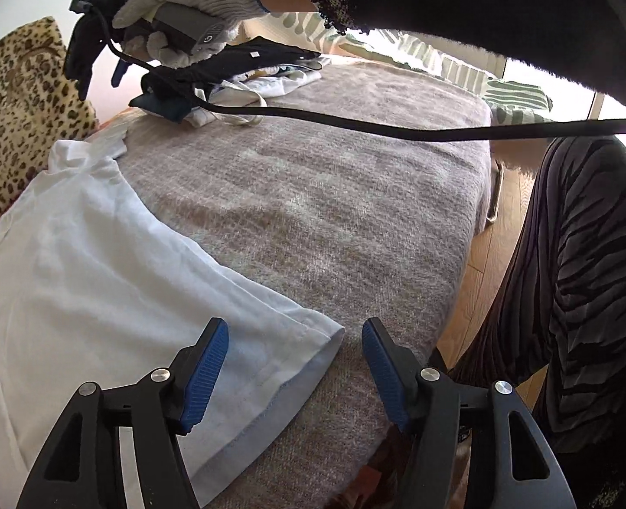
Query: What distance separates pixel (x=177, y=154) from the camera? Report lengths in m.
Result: 0.232 m from the camera.
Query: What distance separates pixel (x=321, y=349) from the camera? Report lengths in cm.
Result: The camera is 12.0 cm from pixel (x=321, y=349).
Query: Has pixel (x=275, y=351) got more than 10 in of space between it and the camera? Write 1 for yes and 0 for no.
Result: 0
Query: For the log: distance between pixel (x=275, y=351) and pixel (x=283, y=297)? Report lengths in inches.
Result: Straight line: 1.1 in.
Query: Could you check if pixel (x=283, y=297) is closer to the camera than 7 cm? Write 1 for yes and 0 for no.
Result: 0
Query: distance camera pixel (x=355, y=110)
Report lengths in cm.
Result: Close to 28.3 cm.
